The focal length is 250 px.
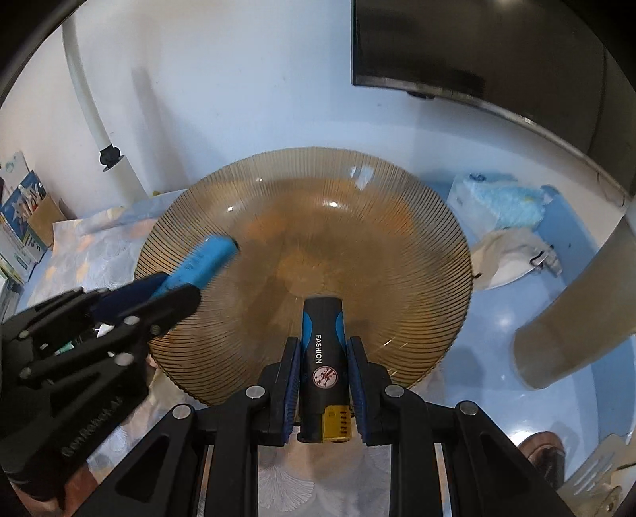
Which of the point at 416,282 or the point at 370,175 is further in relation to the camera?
the point at 370,175

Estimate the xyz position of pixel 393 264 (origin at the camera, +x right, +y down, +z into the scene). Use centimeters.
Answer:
(7.1, -1.7, 23.2)

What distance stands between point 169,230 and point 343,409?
0.699ft

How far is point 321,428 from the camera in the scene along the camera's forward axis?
9.1 centimetres

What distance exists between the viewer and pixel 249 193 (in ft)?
0.843

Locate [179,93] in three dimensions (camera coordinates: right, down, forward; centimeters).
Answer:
(-19.4, -25.9, 22.0)

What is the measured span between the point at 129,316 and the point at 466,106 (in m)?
0.405

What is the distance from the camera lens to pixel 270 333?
20.3 cm

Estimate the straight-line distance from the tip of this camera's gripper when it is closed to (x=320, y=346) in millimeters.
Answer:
19

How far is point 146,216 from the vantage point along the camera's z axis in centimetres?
28.2

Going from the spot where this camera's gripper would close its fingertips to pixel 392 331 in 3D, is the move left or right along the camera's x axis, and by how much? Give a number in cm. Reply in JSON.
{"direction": "right", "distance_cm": 5.7}

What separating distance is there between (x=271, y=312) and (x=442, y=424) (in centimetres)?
17.7

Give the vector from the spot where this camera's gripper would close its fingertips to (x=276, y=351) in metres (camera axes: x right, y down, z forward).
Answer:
(-0.037, 0.020, 0.061)

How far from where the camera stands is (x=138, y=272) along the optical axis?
158 millimetres

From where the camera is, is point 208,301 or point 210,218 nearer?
point 208,301

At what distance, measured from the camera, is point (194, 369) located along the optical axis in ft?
0.452

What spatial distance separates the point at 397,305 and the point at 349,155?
0.553ft

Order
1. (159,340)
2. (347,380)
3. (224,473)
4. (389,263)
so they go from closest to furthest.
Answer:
(224,473) < (347,380) < (159,340) < (389,263)

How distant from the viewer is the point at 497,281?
22.4 cm

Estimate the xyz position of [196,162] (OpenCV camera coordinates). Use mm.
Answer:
(-196, -188, 319)

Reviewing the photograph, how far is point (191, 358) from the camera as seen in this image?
0.479ft

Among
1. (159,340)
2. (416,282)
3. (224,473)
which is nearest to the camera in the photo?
(224,473)

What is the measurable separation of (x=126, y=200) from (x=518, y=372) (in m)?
0.534

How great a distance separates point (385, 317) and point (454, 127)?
11.13 inches

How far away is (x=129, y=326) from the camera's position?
0.082 m

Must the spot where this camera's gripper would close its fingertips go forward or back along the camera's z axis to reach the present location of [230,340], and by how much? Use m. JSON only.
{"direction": "forward", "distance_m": 0.061}
